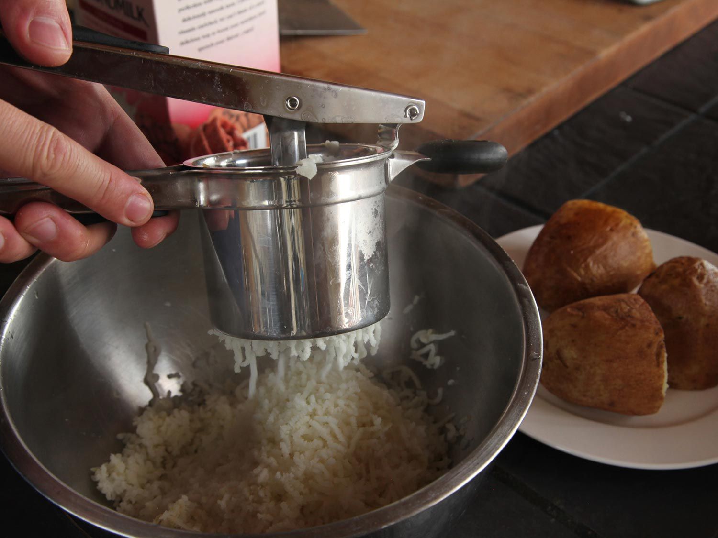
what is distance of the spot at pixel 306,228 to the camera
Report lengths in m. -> In this image, the depth of the spot at pixel 306,228 is roughly 0.416 m.
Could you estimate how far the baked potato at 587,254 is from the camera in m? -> The distance from the camera to the baked potato at 587,254 is 0.548 m.
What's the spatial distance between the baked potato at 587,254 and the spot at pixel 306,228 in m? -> The distance from the baked potato at 587,254 to the spot at pixel 306,228 is 0.196 m.
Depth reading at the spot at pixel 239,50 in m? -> The photo places the spot at pixel 239,50 at a depth of 0.631 m.
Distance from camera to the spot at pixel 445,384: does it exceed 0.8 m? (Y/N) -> N.
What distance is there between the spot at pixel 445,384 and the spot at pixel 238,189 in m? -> The straight-line distance between the spot at pixel 445,384 and the spot at pixel 238,189 is 0.177 m.
